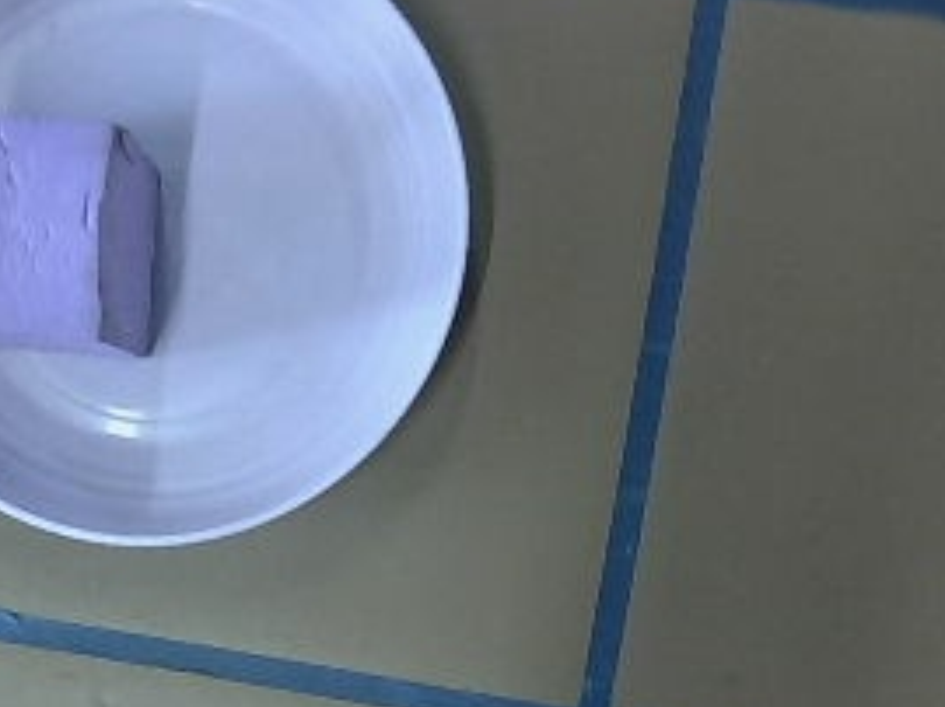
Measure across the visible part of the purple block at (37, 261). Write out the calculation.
True size ≈ 6.3 cm
Endpoints: (33, 344), (45, 120)
Apparent size = √((45 - 33)² + (344 - 120)²) = 224 px
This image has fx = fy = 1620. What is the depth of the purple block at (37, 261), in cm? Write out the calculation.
Depth = focal length × true size / apparent size = 1620 × 6.3 / 224 = 45.6 cm
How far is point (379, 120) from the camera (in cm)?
50.7
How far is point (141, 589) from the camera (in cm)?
52.6
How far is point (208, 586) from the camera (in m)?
0.525
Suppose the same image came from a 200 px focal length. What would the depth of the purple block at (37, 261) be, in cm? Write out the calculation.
Depth = focal length × true size / apparent size = 200 × 6.3 / 224 = 5.6 cm
